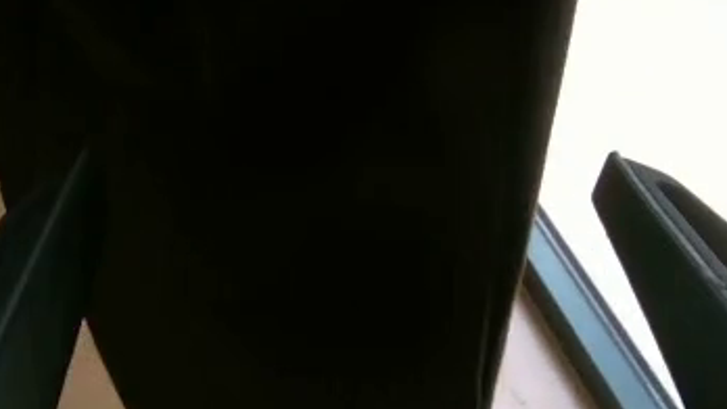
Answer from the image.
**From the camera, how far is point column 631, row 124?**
Maybe 127.1 cm.

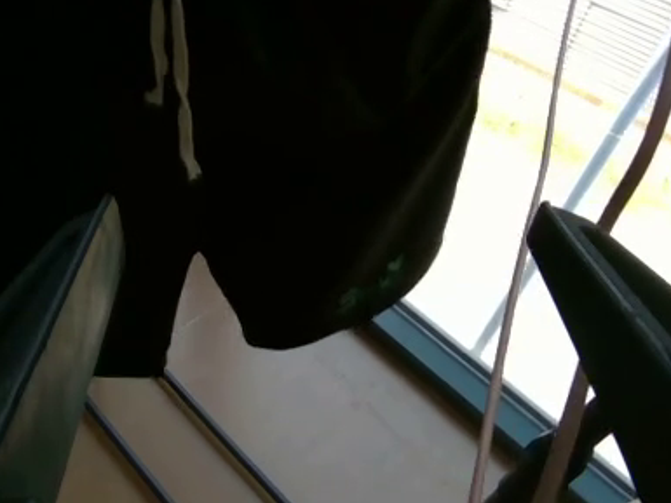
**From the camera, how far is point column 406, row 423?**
Maybe 119.6 cm.

